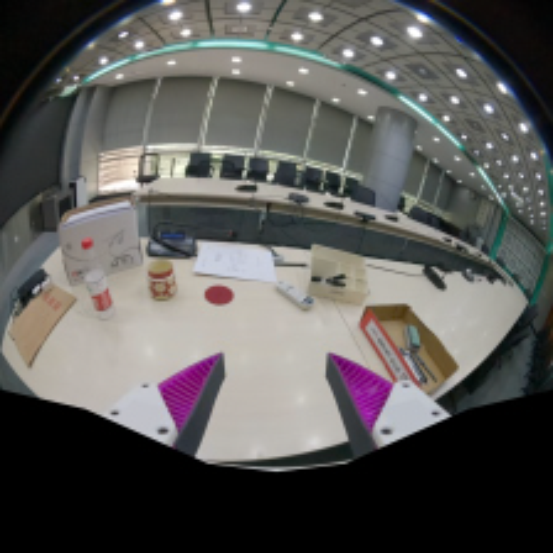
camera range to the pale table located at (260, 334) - 0.544 m
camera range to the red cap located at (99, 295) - 0.399 m
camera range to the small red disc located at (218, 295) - 0.639 m
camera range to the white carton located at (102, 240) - 0.512 m
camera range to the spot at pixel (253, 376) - 0.434 m
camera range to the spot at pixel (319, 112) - 4.485 m
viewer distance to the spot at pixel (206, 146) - 4.218 m
